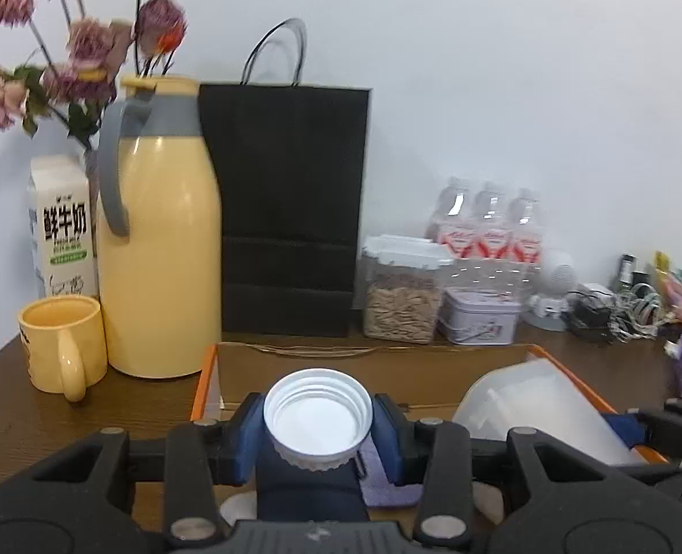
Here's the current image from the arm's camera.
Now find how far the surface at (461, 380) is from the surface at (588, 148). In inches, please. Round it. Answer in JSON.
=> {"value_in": 21}
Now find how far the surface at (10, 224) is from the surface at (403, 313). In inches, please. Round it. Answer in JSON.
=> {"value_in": 27}
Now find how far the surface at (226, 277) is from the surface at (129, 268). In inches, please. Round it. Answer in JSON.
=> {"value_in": 7}
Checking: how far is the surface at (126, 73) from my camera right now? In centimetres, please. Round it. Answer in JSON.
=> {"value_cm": 43}
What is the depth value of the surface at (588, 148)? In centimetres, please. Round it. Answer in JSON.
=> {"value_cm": 66}
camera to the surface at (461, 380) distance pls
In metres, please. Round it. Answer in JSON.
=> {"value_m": 0.42}
